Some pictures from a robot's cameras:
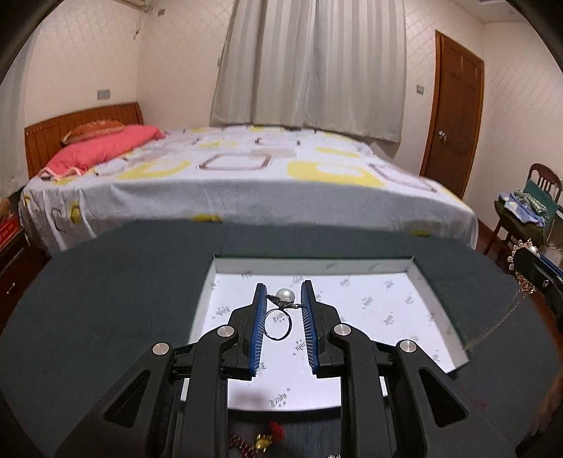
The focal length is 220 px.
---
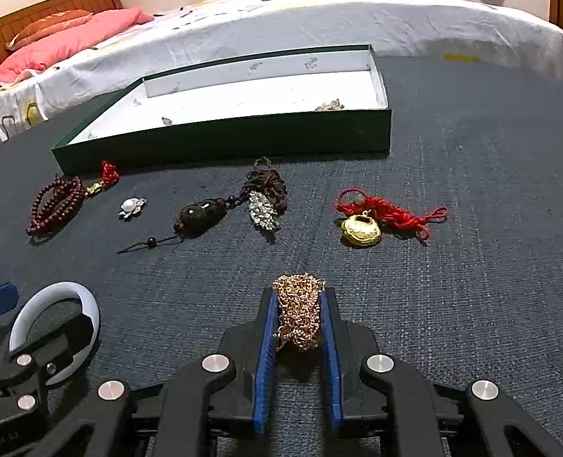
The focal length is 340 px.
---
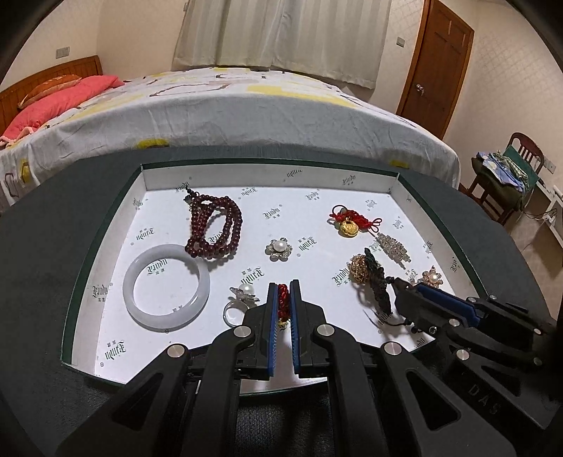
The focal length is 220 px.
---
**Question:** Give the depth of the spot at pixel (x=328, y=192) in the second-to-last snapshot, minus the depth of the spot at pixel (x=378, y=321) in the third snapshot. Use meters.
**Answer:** 0.071 m

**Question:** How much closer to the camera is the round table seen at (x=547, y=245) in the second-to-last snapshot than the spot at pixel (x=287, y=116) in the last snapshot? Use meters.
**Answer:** 0.229 m

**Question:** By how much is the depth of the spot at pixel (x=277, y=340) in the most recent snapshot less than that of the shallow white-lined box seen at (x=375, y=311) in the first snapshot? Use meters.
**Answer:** 0.139 m

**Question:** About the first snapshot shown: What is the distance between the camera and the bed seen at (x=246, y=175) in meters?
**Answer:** Approx. 0.511 m

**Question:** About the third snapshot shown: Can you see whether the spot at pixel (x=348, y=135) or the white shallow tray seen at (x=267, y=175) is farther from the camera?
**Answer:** The spot at pixel (x=348, y=135)

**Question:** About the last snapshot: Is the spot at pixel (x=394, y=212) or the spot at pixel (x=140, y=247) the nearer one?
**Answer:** The spot at pixel (x=140, y=247)

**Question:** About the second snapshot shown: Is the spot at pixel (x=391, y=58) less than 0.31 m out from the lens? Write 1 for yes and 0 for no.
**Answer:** 0

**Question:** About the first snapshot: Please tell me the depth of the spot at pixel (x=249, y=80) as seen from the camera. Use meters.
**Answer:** Approx. 1.418 m

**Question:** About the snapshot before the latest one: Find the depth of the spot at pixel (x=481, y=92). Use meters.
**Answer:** Approx. 0.322 m

